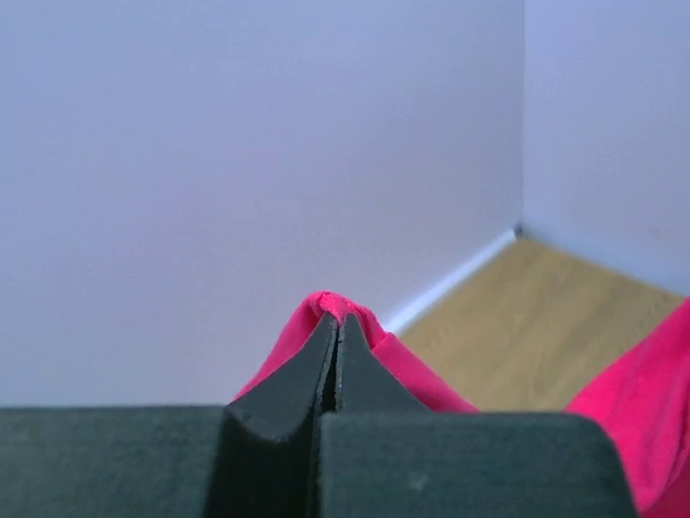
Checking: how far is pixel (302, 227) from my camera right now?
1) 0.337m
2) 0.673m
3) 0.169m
2

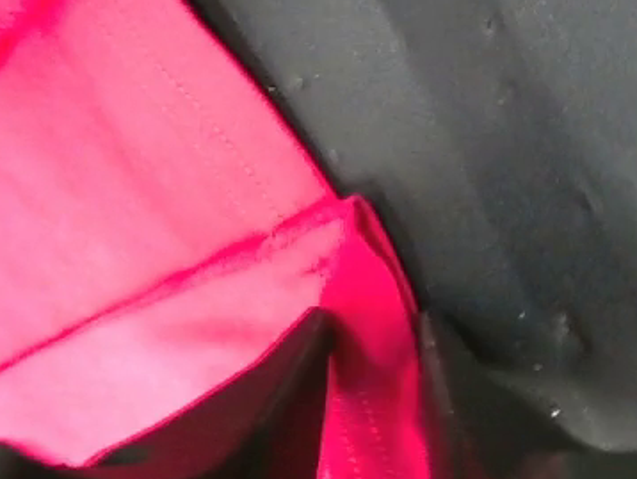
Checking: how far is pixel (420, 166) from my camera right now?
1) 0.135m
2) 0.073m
1

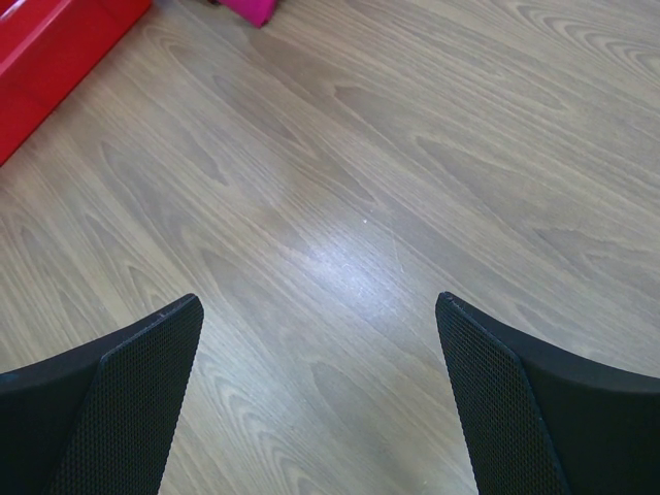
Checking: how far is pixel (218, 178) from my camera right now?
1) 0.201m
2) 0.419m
2

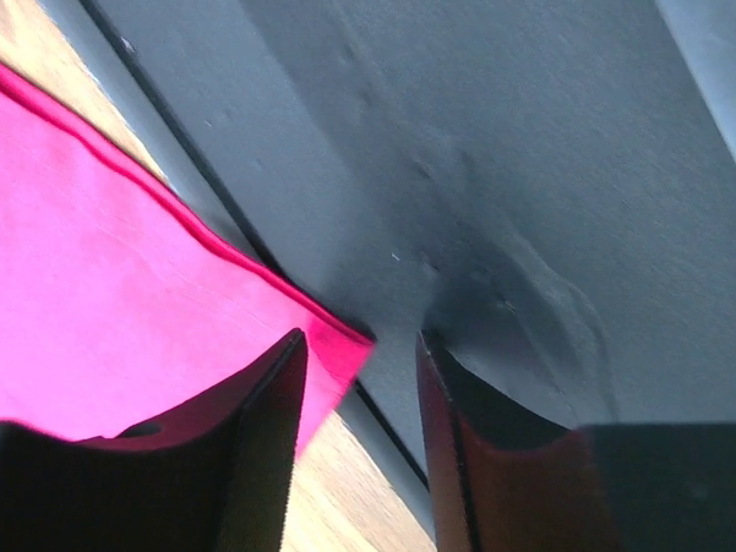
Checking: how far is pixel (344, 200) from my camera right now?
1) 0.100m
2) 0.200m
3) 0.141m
3

